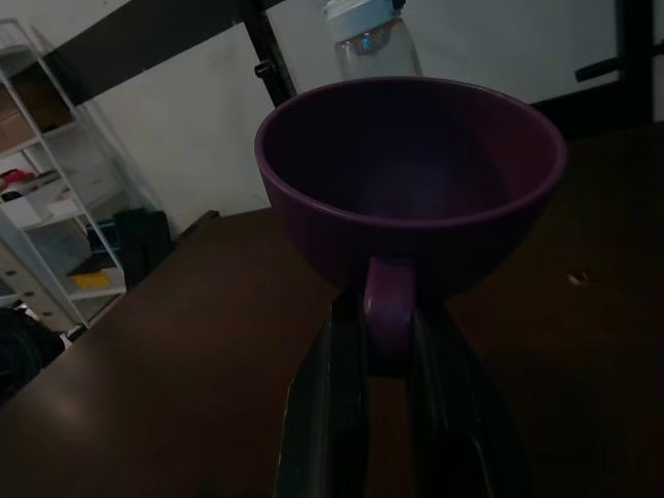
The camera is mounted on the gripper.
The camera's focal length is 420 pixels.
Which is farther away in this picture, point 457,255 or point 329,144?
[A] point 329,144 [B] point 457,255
[A]

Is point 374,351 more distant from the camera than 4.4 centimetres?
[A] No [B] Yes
[B]

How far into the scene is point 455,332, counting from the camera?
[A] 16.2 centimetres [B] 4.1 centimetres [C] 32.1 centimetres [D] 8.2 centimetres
[D]

